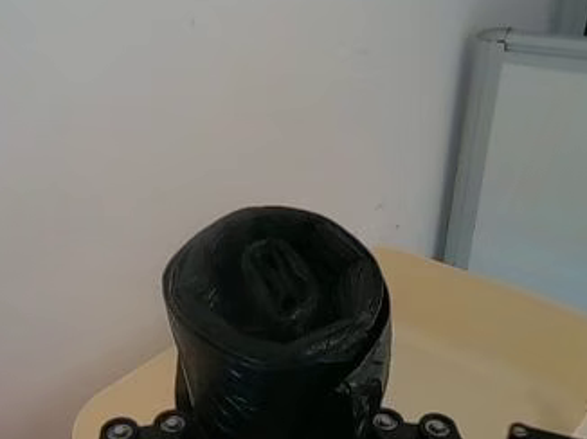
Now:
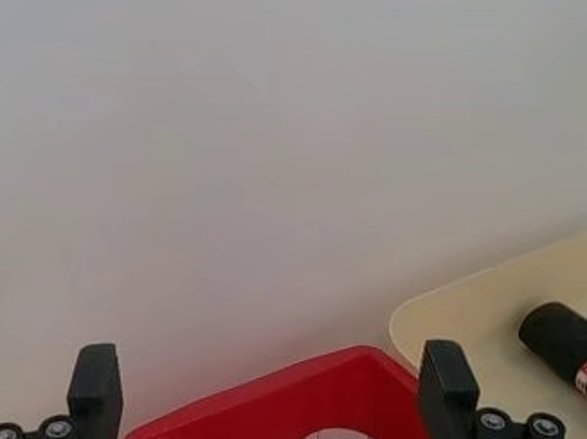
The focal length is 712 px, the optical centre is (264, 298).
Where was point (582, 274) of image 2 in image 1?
hidden
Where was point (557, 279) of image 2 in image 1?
hidden
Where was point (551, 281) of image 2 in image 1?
hidden
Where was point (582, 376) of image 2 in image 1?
hidden
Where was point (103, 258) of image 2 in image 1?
out of view
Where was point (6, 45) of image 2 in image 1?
out of view
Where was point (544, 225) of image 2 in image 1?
hidden
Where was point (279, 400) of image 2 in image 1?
out of view
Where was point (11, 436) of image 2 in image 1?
on the gripper
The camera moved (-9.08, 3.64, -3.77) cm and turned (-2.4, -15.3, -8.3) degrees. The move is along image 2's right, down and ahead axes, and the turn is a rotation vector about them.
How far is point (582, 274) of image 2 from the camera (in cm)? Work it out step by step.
Match in image 1: hidden, so can't triangulate
Estimated depth ~ 64.6 cm
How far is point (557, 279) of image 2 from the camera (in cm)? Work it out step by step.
Match in image 1: hidden, so can't triangulate
Estimated depth ~ 62.5 cm
